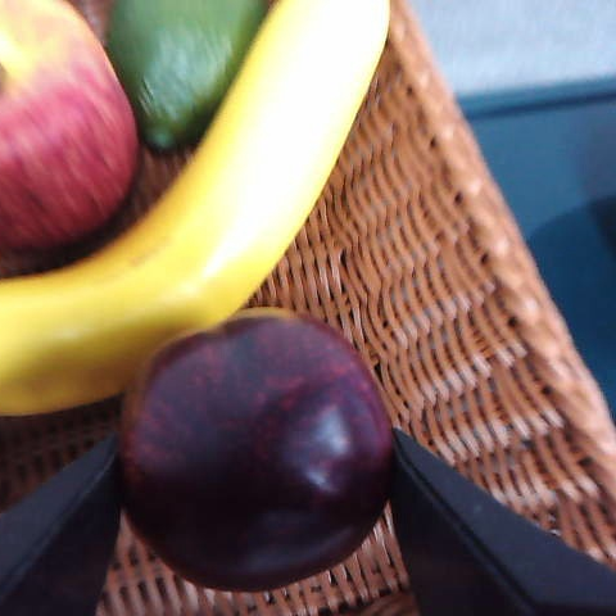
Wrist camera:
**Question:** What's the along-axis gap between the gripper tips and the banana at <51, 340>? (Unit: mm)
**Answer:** Something like 35 mm.

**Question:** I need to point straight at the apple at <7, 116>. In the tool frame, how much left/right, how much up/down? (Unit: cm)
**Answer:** Go 6.6 cm left and 6.5 cm up.

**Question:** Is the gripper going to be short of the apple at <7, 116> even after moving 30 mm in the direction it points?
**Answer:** yes

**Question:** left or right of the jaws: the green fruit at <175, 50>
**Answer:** Left, that's it.

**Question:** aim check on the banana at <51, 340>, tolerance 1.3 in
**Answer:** no

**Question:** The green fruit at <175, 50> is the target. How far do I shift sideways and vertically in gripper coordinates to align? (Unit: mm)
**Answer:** You'd move 28 mm left and 83 mm up.

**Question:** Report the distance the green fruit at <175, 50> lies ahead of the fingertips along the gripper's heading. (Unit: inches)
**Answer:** 4.1 in along the approach axis.

